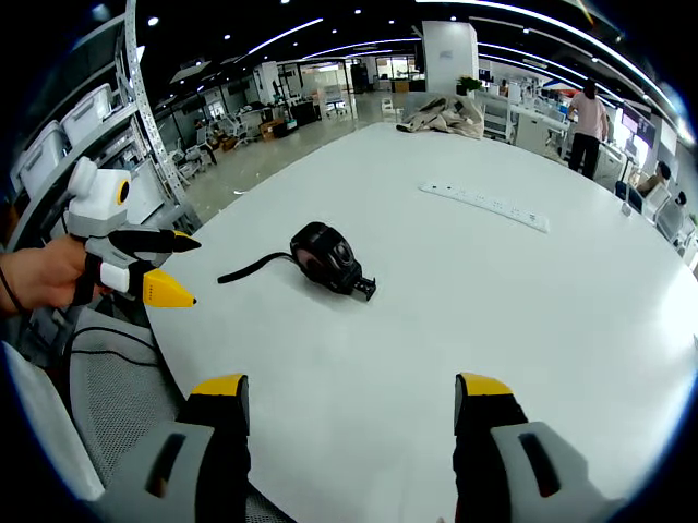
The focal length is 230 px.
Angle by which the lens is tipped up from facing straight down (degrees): 44
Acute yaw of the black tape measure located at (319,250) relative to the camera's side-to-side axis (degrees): 5
